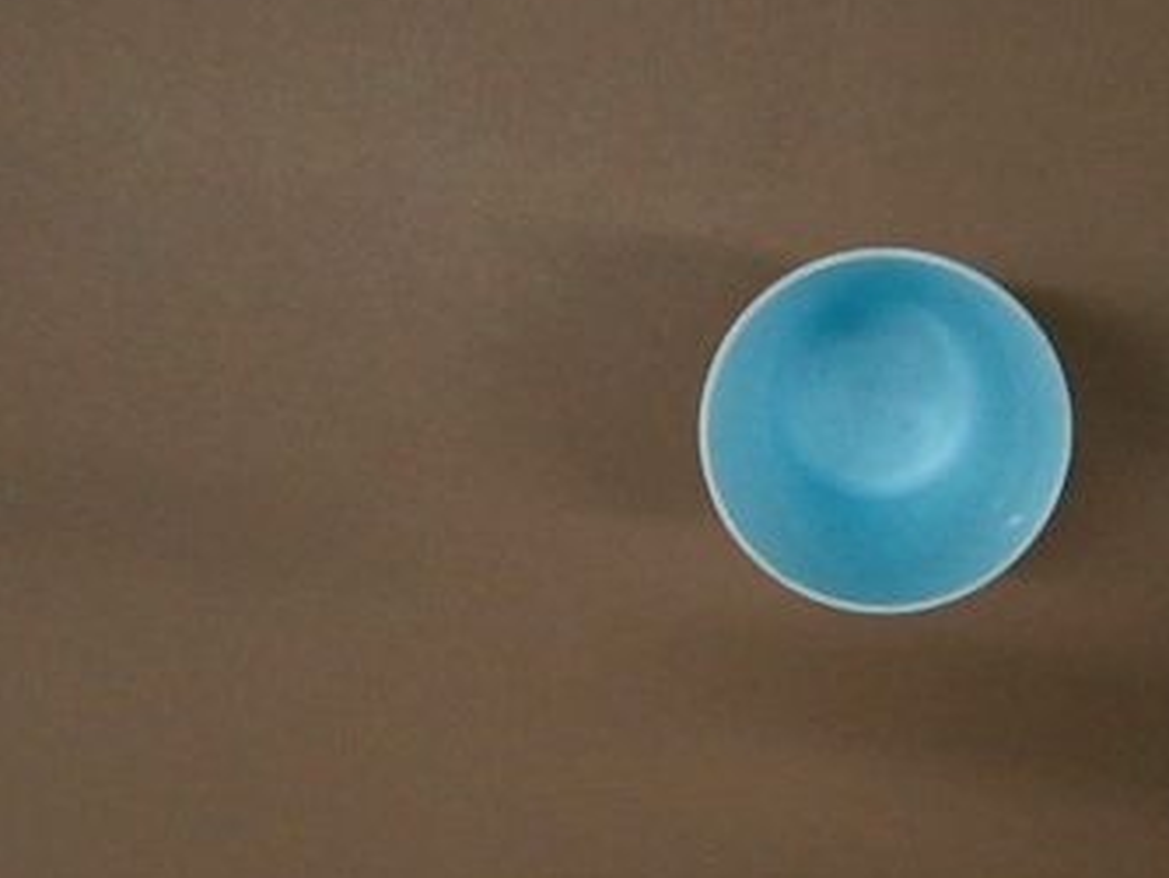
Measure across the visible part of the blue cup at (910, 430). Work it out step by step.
Physical size ≈ 7.9 cm
Opposite edges: (701, 430), (1069, 430)
Size in pixels = 1069 - 701 = 368 px
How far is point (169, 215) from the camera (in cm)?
36.9
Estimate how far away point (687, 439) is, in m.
0.371
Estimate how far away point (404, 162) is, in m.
0.362
